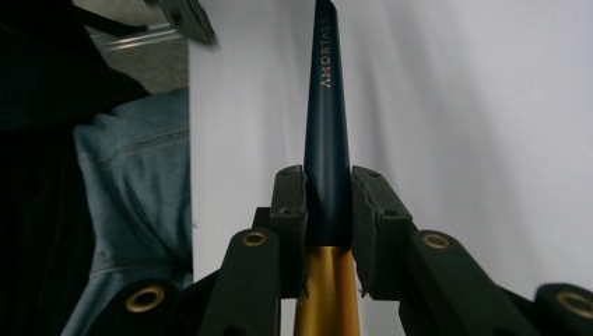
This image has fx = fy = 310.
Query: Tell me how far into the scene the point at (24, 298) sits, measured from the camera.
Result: approx. 219 mm
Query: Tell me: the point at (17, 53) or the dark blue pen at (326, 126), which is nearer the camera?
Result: the dark blue pen at (326, 126)
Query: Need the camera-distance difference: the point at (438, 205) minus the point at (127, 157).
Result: approx. -122 mm
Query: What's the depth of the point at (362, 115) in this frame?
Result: approx. 197 mm
